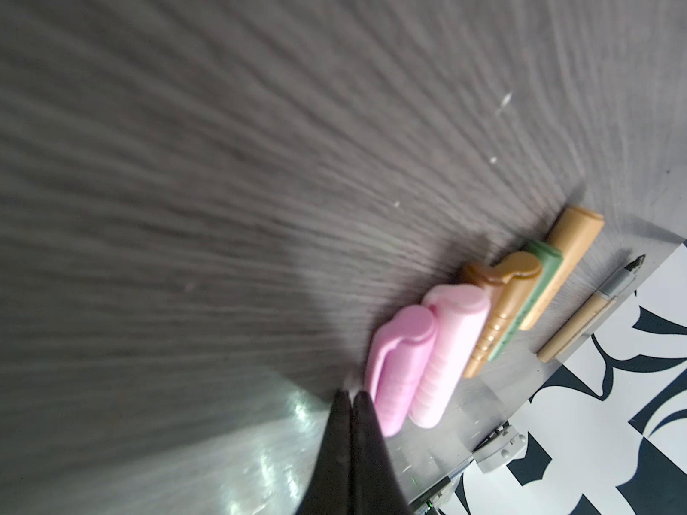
[request] What's the difference between how far point column 567, row 378 is and how far point column 420, row 302 is from the camera (centimeters)? Round it. Don't use digits.
[reply] fifty-six centimetres
[request] Is point column 419, row 58 less than 2.4 centimetres away from where the picture was taken? Write 1 for yes and 0 for no.
[reply] 0
[request] point column 543, row 277 further than 20 centimetres from cam
Write 1 for yes and 0 for no.
[reply] 0
[request] How far away from the viewer does point column 509, row 277 sit (centimeters)? Round it. Don't use digits.
[reply] nine centimetres
[request] Is point column 305, row 37 nearer the camera than point column 559, row 497 is? Write 1 for yes and 0 for no.
[reply] 1
